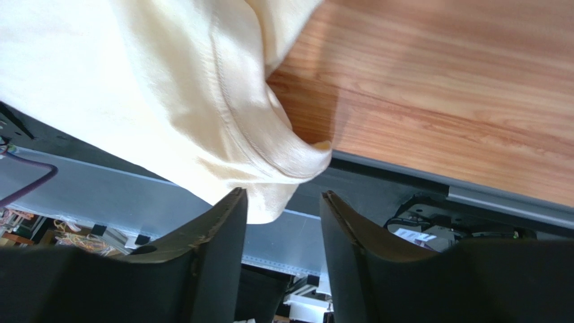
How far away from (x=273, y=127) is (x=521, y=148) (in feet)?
0.569

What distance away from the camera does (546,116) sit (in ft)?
0.560

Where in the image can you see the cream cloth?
[135,87]

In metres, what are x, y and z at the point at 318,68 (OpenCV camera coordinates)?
(0.021, -0.056, 0.174)

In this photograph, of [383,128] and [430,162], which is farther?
[430,162]

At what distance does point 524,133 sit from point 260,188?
17.9 centimetres

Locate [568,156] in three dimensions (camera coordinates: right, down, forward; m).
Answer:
(0.194, -0.003, 0.195)

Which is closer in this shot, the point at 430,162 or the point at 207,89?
the point at 207,89

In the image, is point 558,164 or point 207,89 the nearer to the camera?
point 207,89

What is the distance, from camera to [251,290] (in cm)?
91.4

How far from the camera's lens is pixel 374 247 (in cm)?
7.4

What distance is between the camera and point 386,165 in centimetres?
25.6

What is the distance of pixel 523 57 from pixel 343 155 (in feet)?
0.459

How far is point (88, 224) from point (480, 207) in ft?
2.666

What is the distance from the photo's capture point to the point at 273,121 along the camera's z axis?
0.555ft

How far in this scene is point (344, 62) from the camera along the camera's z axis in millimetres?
167

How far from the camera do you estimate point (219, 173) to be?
20.2 centimetres

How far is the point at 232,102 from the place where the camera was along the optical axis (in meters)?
0.163
